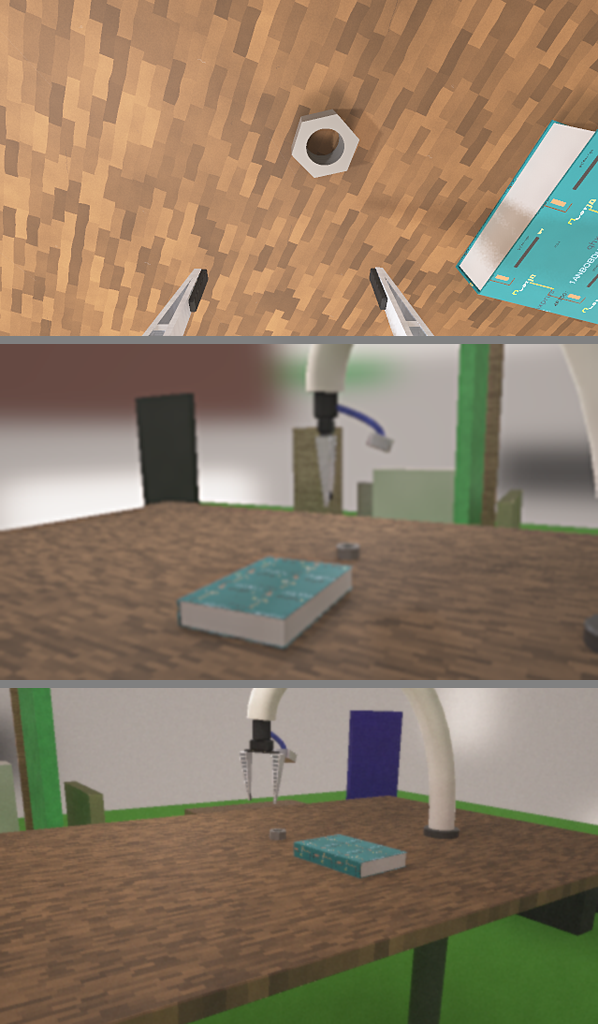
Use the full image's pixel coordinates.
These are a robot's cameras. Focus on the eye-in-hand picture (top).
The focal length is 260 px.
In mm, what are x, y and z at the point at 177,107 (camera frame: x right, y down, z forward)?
(-82, -40, 178)

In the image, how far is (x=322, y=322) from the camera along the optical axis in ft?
0.830

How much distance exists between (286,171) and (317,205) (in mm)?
38

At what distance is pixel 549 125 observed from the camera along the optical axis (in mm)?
188

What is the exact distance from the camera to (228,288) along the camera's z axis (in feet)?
0.772

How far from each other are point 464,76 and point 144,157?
22.7cm

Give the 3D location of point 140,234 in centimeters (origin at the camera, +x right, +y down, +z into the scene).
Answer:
(-12.8, 5.3, 21.3)

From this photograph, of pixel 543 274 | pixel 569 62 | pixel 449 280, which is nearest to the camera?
pixel 569 62

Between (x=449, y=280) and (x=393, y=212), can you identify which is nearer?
(x=393, y=212)

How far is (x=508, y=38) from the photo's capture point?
0.167 m

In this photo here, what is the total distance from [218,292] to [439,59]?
253mm

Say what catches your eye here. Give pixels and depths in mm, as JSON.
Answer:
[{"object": "nut", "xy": [331, 159], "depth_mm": 181}]

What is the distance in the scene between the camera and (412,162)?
196 millimetres

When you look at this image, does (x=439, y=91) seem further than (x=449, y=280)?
No

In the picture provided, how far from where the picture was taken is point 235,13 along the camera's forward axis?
6.26 inches

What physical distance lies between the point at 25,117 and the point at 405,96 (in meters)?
0.256

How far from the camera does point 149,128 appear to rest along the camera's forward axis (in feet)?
0.599

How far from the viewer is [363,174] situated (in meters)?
0.199
